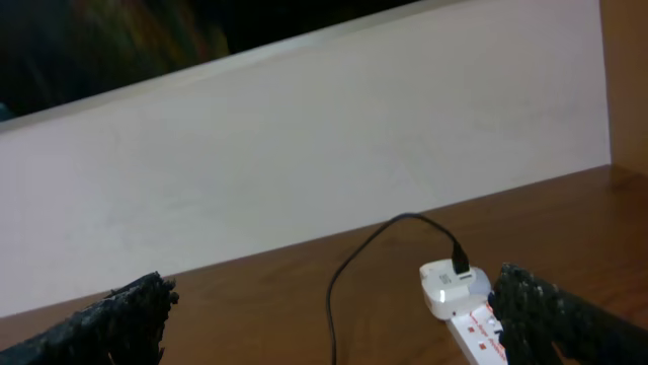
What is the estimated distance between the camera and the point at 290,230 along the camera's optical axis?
651 mm

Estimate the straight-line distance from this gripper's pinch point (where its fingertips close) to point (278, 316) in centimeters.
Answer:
41.3

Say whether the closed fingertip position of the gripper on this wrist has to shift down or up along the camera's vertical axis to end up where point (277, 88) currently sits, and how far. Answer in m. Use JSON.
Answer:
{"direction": "up", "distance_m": 0.196}

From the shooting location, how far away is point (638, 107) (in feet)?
1.810

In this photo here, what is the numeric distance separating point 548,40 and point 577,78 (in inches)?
3.70

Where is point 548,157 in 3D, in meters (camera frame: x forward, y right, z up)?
(0.633, 0.442, 0.045)

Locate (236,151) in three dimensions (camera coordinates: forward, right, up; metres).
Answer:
(0.602, -0.155, 0.054)

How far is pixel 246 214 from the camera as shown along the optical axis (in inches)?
25.06

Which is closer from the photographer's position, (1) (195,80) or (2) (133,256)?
(1) (195,80)

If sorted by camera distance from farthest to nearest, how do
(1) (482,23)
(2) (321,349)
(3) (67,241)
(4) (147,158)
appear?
(3) (67,241), (4) (147,158), (1) (482,23), (2) (321,349)

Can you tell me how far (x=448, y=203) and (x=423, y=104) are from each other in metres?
0.202

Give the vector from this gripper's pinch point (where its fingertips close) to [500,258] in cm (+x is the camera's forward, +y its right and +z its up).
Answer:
(37.2, 25.7, -7.5)

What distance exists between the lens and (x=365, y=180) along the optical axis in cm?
62.9

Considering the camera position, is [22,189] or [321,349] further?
[22,189]

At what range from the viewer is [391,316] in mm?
416

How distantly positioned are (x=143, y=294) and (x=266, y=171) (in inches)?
21.14

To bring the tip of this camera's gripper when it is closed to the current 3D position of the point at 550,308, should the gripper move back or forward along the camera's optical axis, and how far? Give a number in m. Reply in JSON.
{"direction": "back", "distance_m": 0.022}

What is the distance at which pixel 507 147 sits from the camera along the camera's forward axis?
0.624m

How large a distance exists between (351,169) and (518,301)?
54.0 centimetres

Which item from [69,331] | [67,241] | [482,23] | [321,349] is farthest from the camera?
[67,241]

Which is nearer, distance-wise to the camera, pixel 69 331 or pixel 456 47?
pixel 69 331

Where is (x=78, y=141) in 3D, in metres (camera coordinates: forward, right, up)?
(0.587, -0.437, 0.071)

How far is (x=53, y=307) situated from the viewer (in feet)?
2.219

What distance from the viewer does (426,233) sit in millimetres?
579

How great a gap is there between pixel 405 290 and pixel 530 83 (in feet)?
1.447

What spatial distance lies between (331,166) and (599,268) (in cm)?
41.2

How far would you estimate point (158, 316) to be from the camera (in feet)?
0.293
